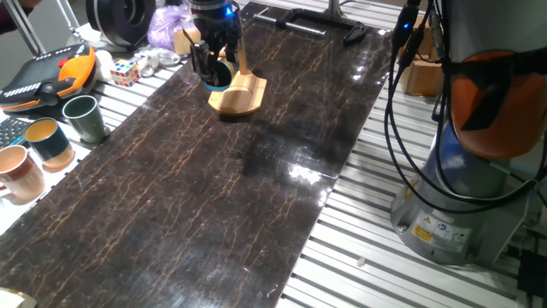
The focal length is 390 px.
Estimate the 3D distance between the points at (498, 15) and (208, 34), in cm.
47.6
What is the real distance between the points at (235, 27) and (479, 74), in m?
0.499
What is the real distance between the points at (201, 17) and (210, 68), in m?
0.099
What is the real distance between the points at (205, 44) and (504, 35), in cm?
49.4
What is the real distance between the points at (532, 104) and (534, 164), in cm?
8.4
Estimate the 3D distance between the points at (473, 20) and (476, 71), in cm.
5.9
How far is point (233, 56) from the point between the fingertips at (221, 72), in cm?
4.6
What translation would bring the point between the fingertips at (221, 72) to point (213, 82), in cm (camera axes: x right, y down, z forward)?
-1.2, 2.9, -3.8
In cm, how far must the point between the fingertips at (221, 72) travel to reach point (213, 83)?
4.9
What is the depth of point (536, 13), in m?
0.423
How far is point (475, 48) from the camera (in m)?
0.462
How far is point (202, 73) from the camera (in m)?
0.749
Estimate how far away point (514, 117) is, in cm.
46.1
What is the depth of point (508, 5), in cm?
42.6
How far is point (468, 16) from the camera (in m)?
0.456
